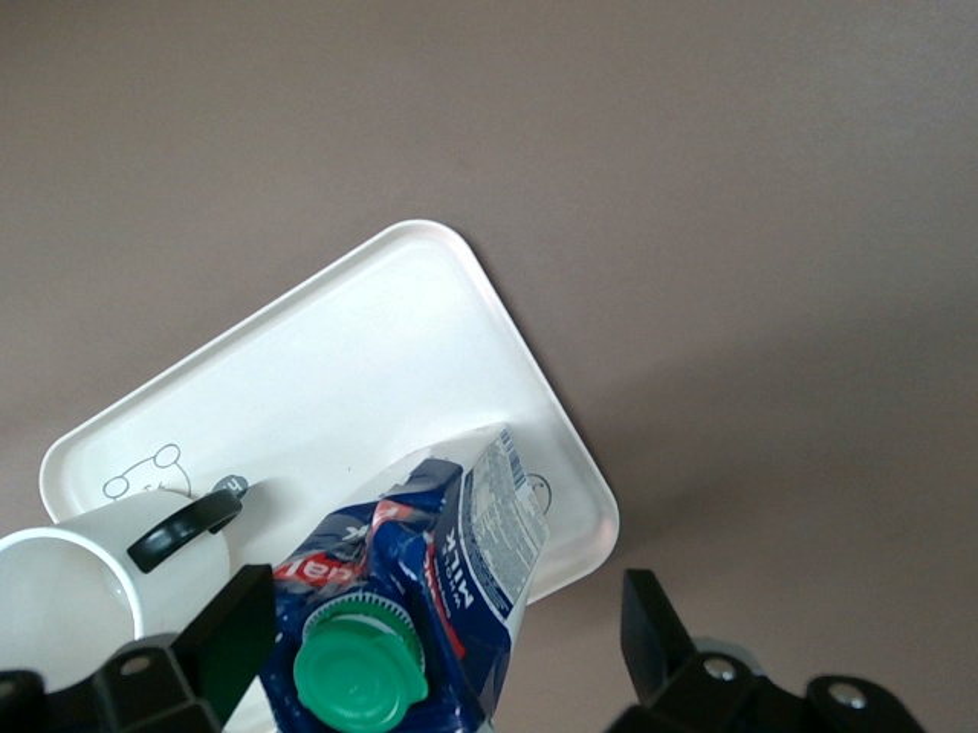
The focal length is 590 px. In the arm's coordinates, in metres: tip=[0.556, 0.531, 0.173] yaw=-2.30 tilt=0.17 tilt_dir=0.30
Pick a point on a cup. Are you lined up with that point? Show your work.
Cup: at (124, 571)
Spot straight below the gripper: (459, 574)
Error right in the image ≈ -0.178 m
Error up in the image ≈ -0.037 m
Image right, in the arm's axes = (cos(yaw), sin(yaw)) = (cos(-2.30), sin(-2.30)) = (-0.666, -0.746)
Image up, in the arm's axes = (-sin(yaw), cos(yaw)) = (0.746, -0.666)
Move = error right × image right + error up × image up = -0.178 × (-0.666, -0.746) + (-0.037) × (0.746, -0.666) = (0.091, 0.157) m
Target = tip + move = (0.556, 0.531) + (0.091, 0.157) = (0.647, 0.688) m
Distance to move = √(0.091² + 0.157²) = 0.181 m
Lined up (within 0.02 m)? 0.181 ≥ 0.02, so no
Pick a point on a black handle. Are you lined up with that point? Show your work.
Black handle: at (219, 507)
Spot straight below the gripper: (459, 574)
Error right in the image ≈ -0.155 m
Error up in the image ≈ -0.016 m (as if seen from straight overhead; perspective puts the point's pixel above the landing spot)
Image right, in the arm's axes = (cos(yaw), sin(yaw)) = (cos(-2.30), sin(-2.30)) = (-0.666, -0.746)
Image up, in the arm's axes = (-sin(yaw), cos(yaw)) = (0.746, -0.666)
Move = error right × image right + error up × image up = -0.155 × (-0.666, -0.746) + (-0.016) × (0.746, -0.666) = (0.091, 0.126) m
Target = tip + move = (0.556, 0.531) + (0.091, 0.126) = (0.647, 0.657) m
Distance to move = √(0.091² + 0.126²) = 0.155 m
Lined up (within 0.02 m)? 0.155 ≥ 0.02, so no
